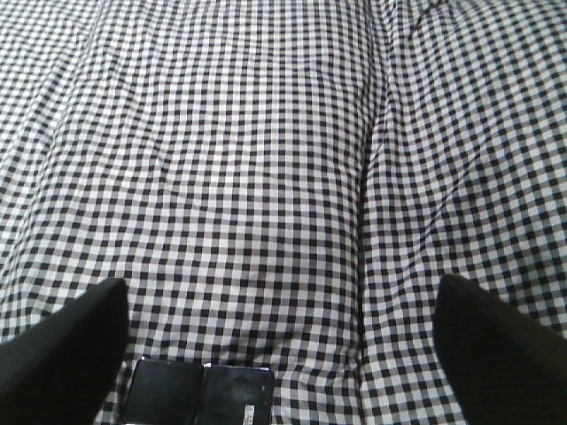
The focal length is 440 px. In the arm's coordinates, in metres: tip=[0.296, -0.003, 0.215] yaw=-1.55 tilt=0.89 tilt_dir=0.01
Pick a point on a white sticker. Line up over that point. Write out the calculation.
White sticker: pixel (249, 411)
Going straight down, the gripper lands at: (268, 415)
Error right in the image ≈ -0.021 m
Error up in the image ≈ 0.004 m
Image right, in the arm's axes = (cos(yaw), sin(yaw)) = (cos(-1.55), sin(-1.55)) = (0.021, -1.000)
Image up, in the arm's axes = (-sin(yaw), cos(yaw)) = (1.000, 0.021)
Move = error right × image right + error up × image up = -0.021 × (0.021, -1.000) + 0.004 × (1.000, 0.021) = (0.004, 0.021) m
Target = tip + move = (0.296, -0.003) + (0.004, 0.021) = (0.300, 0.018) m
Length of the move = √(0.004² + 0.021²) = 0.021 m
Lined up already (within 0.02 m)? 0.021 ≥ 0.02, so no
